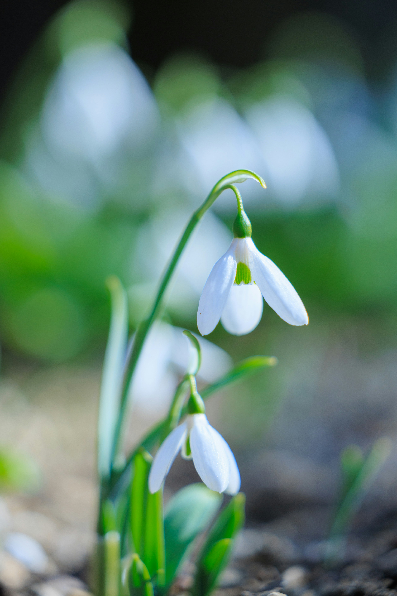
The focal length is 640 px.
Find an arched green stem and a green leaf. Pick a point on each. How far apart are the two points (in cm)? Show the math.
Arched green stem: pixel (164, 284), depth ≈ 11.6 cm
Green leaf: pixel (112, 375), depth ≈ 13.0 cm
Difference in the image plane ≈ 2.1 cm
Depth difference = 13.0 − 11.6 = 1.4 cm
Distance = √(difference in the image plane² + depth difference²) = √(2.1² + 1.4²) = 2.5 cm
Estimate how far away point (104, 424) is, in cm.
12.7
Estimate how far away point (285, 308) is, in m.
0.101
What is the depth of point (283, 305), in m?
0.101
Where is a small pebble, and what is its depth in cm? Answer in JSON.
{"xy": [27, 552], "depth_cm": 15.2}
